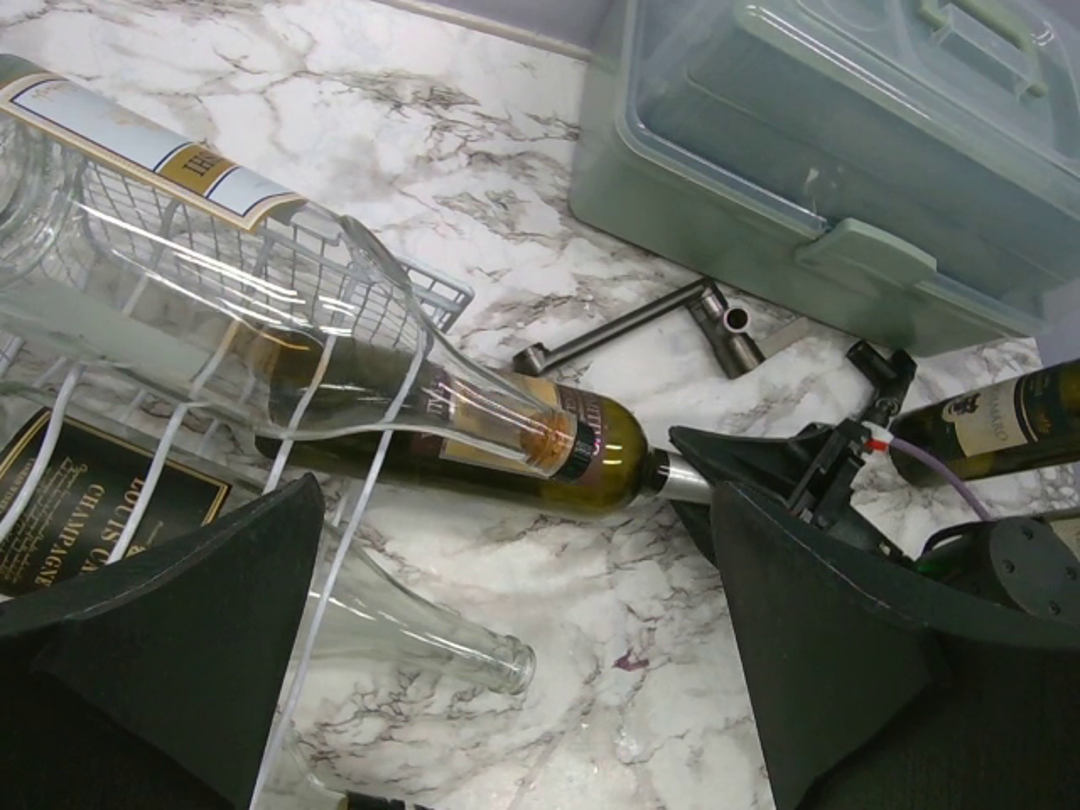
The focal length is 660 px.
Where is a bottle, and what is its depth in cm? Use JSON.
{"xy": [1015, 426], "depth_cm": 49.9}
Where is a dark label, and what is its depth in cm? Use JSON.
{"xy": [70, 527], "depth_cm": 25.6}
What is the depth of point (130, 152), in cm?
20.8
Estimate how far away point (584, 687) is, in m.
0.42
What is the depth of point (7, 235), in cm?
21.0
